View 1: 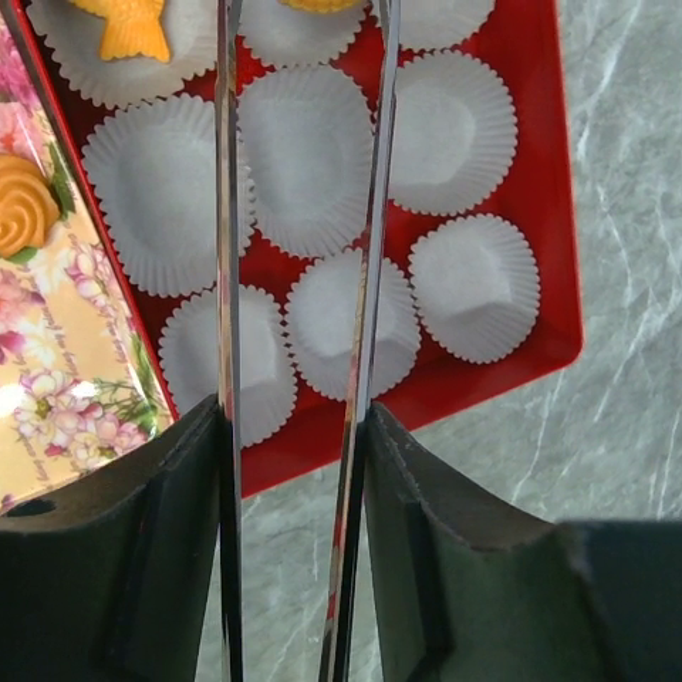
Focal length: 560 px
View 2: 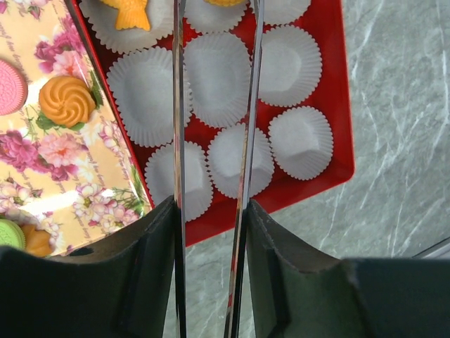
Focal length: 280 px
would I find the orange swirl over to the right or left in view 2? left
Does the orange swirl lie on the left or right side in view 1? left
